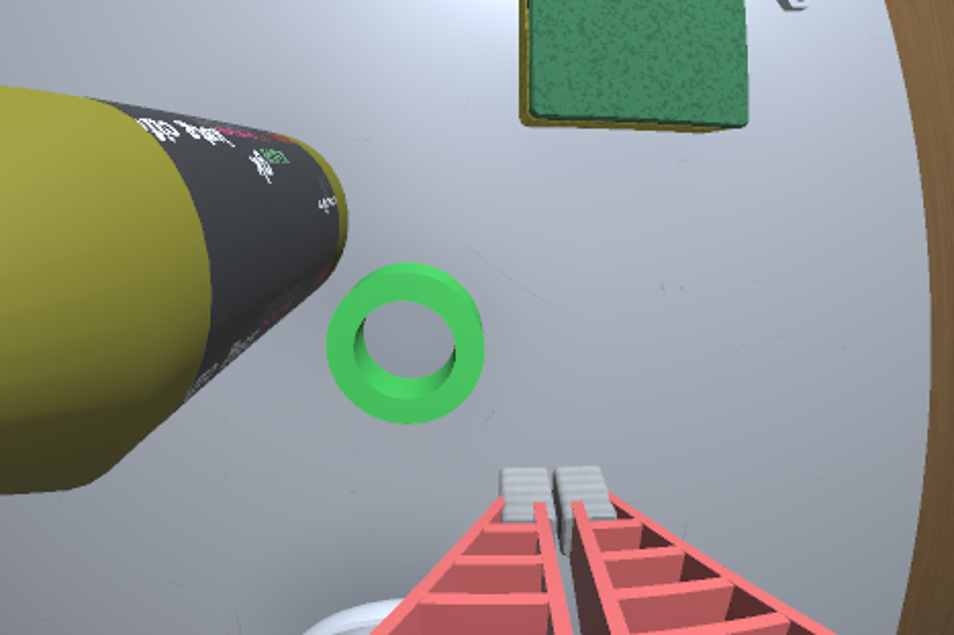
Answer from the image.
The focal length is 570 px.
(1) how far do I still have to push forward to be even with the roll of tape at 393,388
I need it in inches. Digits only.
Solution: 3.5
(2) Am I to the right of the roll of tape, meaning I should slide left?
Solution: yep
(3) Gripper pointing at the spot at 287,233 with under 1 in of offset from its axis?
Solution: nope
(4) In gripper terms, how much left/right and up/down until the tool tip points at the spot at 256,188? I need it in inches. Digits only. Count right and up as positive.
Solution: (-2.2, 1.9)
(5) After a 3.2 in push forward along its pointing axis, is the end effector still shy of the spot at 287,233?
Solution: nope
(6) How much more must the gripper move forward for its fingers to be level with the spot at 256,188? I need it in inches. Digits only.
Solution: 0.9
